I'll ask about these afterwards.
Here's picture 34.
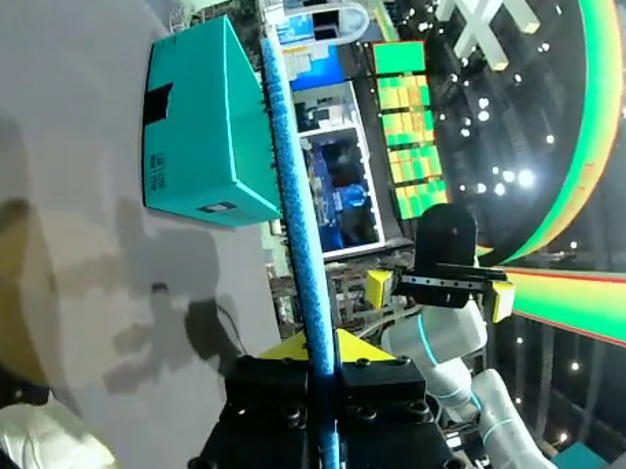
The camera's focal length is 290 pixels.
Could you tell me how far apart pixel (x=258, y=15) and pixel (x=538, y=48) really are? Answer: 4.93 m
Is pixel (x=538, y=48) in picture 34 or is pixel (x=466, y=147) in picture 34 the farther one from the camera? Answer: pixel (x=466, y=147) in picture 34
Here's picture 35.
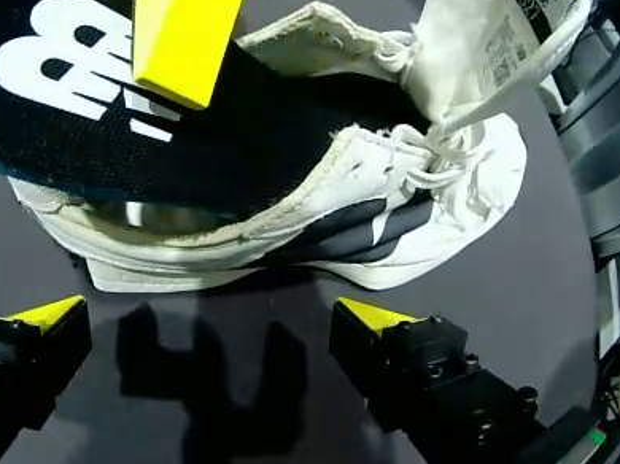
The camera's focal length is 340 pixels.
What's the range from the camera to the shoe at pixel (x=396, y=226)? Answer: 0.14 m
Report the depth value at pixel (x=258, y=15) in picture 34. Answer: 2.09 m
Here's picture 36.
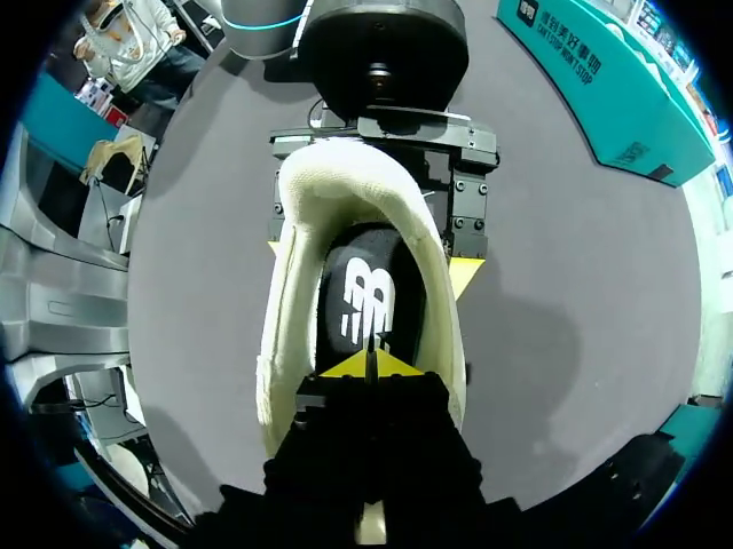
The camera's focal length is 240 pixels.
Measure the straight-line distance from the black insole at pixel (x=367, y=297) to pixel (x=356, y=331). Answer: 0.02 m
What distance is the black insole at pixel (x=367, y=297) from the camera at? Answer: 0.13 m
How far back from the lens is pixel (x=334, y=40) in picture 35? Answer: 0.11 m
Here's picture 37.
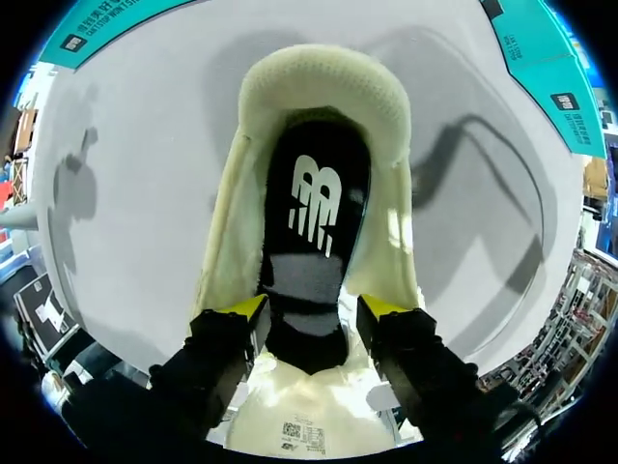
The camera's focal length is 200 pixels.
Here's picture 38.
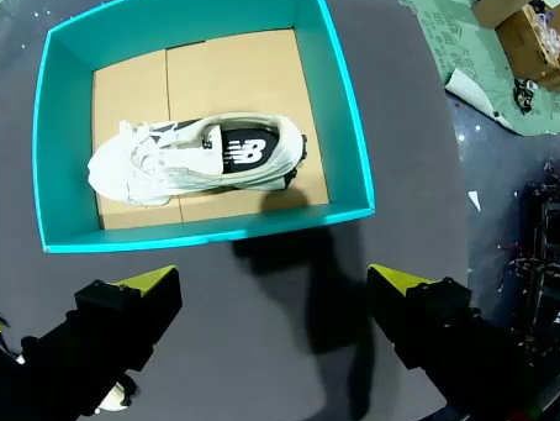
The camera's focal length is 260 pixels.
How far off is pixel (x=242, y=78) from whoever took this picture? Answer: 0.35 m
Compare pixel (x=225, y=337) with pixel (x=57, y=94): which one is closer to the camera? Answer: pixel (x=57, y=94)
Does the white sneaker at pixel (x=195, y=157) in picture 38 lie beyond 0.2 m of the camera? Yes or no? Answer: yes
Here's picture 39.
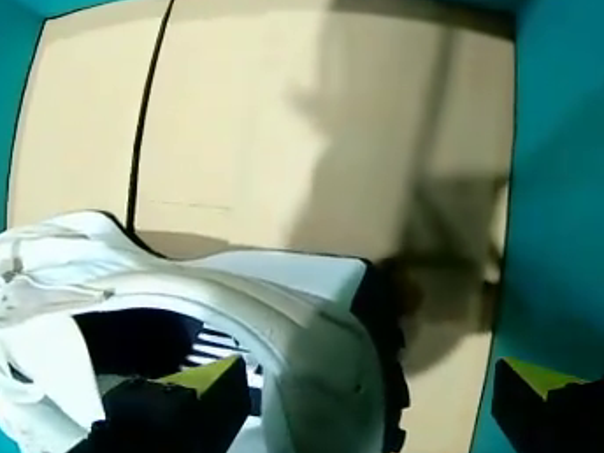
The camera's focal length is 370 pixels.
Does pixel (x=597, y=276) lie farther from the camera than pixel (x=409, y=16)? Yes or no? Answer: no
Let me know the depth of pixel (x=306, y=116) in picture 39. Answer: 0.19 m
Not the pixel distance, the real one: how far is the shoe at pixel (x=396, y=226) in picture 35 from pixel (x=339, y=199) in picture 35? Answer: 0.05 m
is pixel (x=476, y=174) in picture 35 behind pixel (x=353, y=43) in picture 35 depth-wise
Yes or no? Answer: yes
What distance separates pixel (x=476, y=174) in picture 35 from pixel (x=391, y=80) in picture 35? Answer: 0.06 m
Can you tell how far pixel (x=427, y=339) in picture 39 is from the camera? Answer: 0.18 m
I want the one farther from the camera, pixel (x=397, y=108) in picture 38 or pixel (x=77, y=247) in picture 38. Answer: pixel (x=397, y=108) in picture 38
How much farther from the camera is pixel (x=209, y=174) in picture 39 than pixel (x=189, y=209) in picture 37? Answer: 0.04 m
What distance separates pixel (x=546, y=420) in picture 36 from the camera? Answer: 0.13 m
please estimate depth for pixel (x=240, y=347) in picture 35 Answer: 0.17 m
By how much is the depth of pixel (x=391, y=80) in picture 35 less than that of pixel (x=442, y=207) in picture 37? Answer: 0.03 m
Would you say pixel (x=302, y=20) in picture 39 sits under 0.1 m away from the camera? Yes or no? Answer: no
